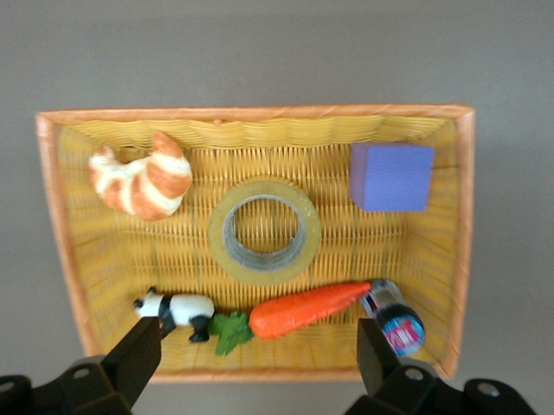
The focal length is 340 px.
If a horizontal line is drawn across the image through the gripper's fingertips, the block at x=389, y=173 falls above it.
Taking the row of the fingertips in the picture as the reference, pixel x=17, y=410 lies below it.
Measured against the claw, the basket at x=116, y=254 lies left.
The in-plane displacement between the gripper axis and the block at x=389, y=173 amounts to 111 millimeters right and 84 millimeters up.
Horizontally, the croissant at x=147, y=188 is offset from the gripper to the left.
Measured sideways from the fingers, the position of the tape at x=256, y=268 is 14 millimeters left.
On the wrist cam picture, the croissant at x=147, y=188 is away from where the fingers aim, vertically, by 70 millimeters up.
